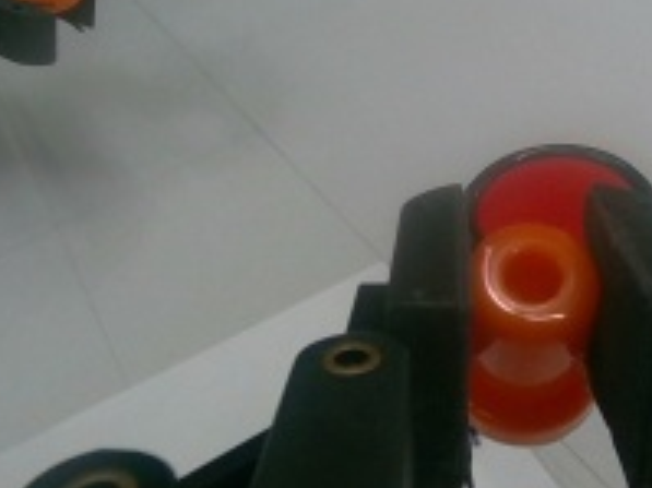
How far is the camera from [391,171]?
0.290m

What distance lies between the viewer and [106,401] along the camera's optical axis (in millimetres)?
243

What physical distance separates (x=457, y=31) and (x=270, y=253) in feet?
0.539

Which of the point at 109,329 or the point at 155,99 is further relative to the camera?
the point at 155,99

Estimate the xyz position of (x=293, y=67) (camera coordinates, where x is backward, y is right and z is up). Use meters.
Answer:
(-0.369, -0.015, 0.090)

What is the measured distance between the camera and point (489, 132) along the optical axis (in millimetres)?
292

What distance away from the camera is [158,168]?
0.332m

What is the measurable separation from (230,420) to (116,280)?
0.285 ft

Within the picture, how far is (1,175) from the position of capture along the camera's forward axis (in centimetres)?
35.9

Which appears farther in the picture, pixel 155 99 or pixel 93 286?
pixel 155 99

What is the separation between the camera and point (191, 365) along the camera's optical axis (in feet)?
0.801

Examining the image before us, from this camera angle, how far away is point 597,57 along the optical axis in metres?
0.311

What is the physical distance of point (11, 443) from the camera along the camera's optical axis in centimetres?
24.3

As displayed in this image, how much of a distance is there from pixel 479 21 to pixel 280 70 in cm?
10.6

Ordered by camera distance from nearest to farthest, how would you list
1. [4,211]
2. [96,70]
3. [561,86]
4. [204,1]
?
[561,86]
[4,211]
[96,70]
[204,1]

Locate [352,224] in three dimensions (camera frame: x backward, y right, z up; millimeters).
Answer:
(-274, 11, 8)

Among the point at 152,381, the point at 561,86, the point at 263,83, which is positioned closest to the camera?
the point at 152,381

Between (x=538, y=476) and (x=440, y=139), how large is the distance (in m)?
0.155

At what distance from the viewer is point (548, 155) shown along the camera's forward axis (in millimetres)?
244

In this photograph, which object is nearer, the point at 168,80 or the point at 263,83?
the point at 263,83

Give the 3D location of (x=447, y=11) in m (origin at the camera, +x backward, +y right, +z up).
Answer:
(-0.373, 0.065, 0.125)

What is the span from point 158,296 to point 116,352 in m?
0.025

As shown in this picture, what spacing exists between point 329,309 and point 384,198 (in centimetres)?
5.6
